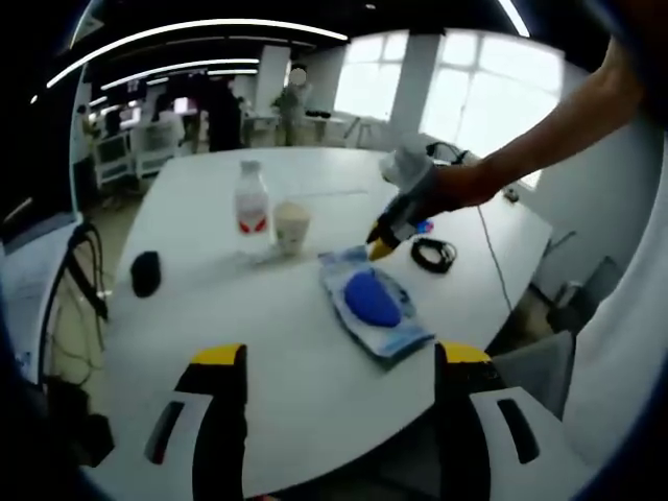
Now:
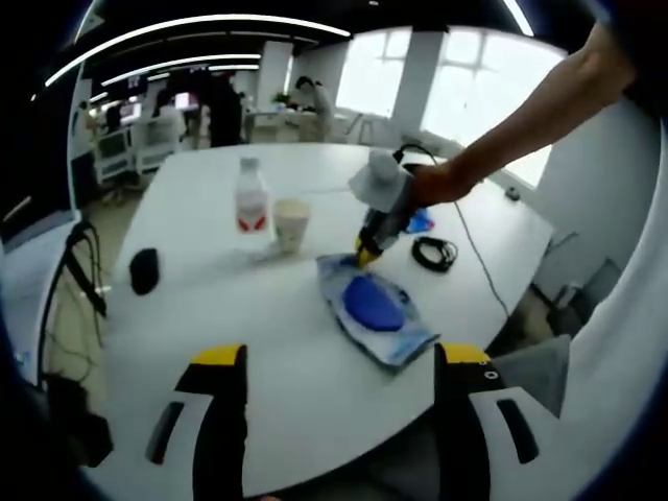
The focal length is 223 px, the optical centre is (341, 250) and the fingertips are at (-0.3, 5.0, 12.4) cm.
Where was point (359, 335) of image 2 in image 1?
[358, 330]
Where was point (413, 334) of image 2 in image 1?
[409, 330]
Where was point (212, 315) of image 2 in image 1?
[214, 316]
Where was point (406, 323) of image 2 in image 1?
[403, 320]
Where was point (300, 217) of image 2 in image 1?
[302, 219]
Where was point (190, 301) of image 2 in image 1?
[191, 302]
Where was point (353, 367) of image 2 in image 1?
[352, 362]
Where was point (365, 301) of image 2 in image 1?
[366, 298]
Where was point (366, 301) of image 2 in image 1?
[367, 298]
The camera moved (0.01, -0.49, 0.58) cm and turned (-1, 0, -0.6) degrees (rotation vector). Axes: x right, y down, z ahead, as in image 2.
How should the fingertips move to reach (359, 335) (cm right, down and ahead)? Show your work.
Same point in image 1: (358, 330)
Lens distortion: small
Without the rotation = (358, 330) rotated by (1, 0, 0.6) degrees = (357, 326)
Shift in y = 326 - 335 = -9 px, too small to triangulate
Depth: about 28.3 cm
Right of the camera: about 2.4 cm
Down from the camera: about 11.5 cm
From the fingertips = (right, down, depth) - fingertips = (2.4, 11.5, 28.3) - (-0.3, 5.0, 12.4) = (2.7, 6.5, 15.9) cm
Would closing now pinch that exact spot? no
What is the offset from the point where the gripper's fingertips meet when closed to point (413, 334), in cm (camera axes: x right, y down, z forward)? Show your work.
Same point in image 1: (409, 330)
Lens distortion: small
Without the rotation = (409, 330) rotated by (1, 0, 0.6) degrees = (408, 326)
Shift in y = 326 - 334 = -8 px, too small to triangulate
Depth: about 29.4 cm
Right of the camera: about 10.5 cm
Down from the camera: about 12.2 cm
From the fingertips = (right, down, depth) - fingertips = (10.5, 12.2, 29.4) - (-0.3, 5.0, 12.4) = (10.8, 7.2, 17.0) cm
Would closing now pinch that exact spot? no
